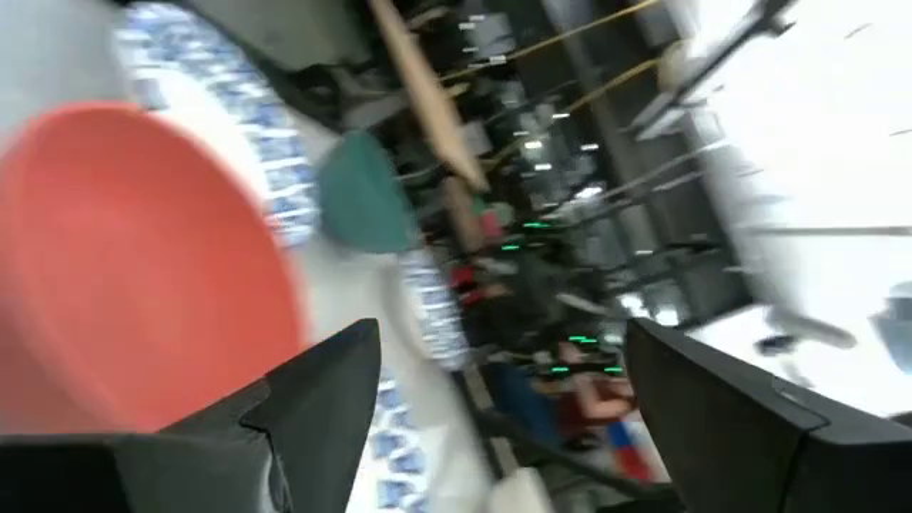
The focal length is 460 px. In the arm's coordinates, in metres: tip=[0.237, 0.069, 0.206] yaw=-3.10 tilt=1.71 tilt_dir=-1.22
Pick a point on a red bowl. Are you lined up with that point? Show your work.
Red bowl: at (130, 271)
Going straight down, the gripper lands: below the picture
Offset right in the picture ≈ -0.086 m
Offset up in the picture ≈ 0.121 m
Picture right, in the arm's axes = (cos(yaw), sin(yaw)) = (cos(-3.10), sin(-3.10)) = (-0.999, -0.042)
Picture up, in the arm's axes = (-sin(yaw), cos(yaw)) = (0.042, -0.999)
Move = offset right × picture right + offset up × picture up = -0.086 × (-0.999, -0.042) + 0.121 × (0.042, -0.999) = (0.091, -0.117) m
Goal = tip + move = (0.237, 0.069) + (0.091, -0.117) = (0.328, -0.048) m
Distance to move = √(0.091² + (-0.117)²) = 0.148 m
Lined up (within 0.02 m)? 0.148 ≥ 0.02, so no
